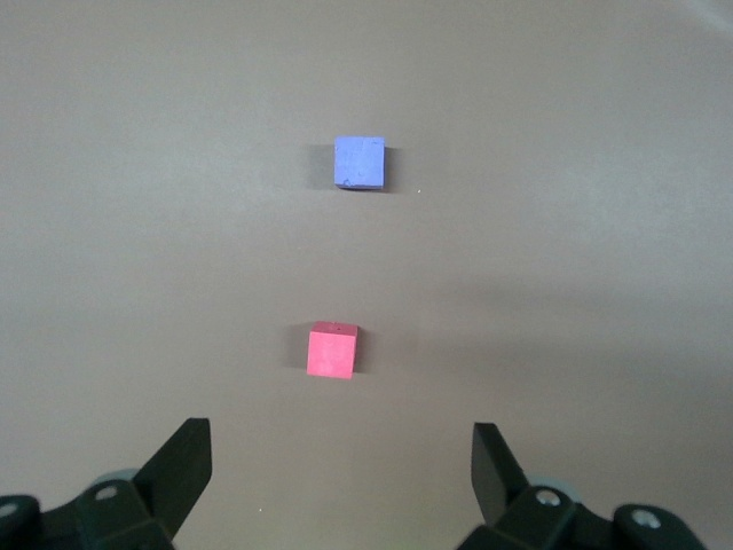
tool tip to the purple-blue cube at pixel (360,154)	17.4 in
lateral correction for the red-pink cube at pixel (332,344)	left
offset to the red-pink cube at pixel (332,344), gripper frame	1.5 in left, 2.3 in down, 16.2 in forward
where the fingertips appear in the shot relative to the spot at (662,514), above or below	above
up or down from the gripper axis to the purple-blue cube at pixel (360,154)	up
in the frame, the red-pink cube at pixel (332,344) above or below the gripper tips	above
